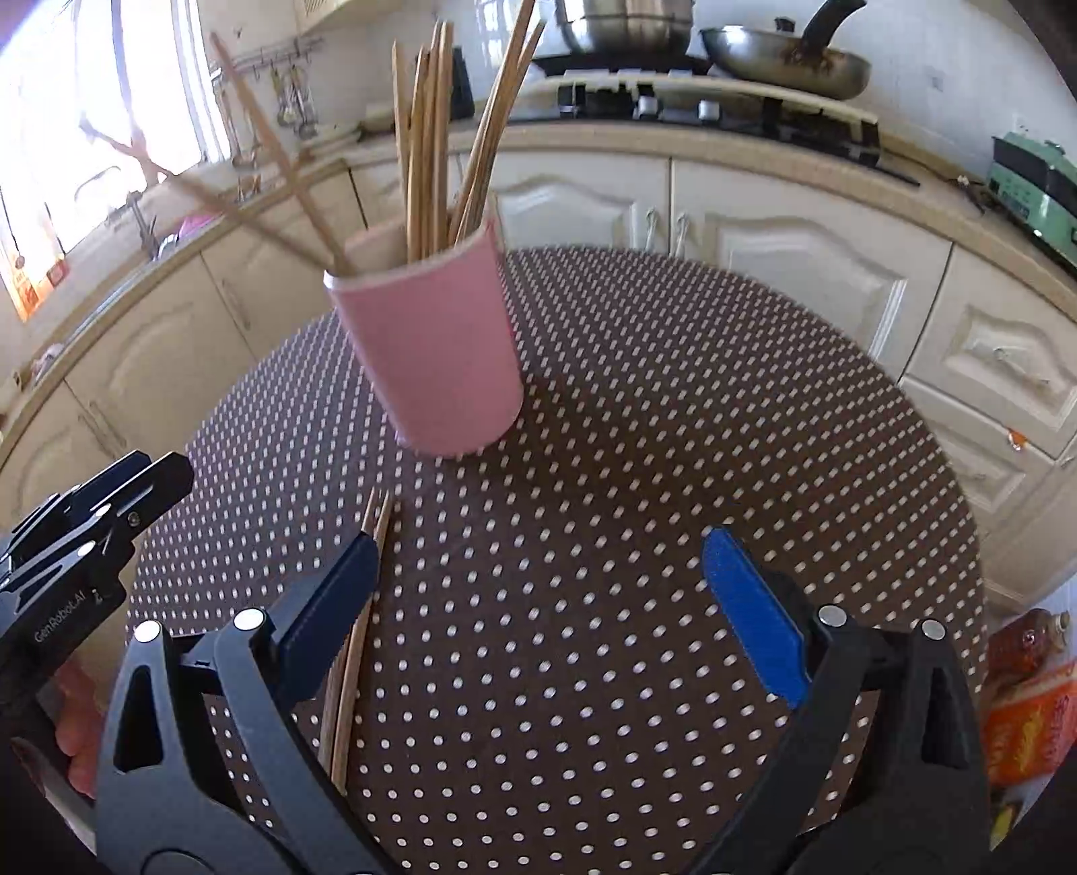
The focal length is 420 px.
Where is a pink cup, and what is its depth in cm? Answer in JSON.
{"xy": [428, 326], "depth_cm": 16.8}
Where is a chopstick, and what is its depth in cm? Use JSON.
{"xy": [345, 712], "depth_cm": 12.9}
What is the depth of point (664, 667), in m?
0.138
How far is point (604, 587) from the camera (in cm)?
16.6
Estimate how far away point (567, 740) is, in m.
0.122
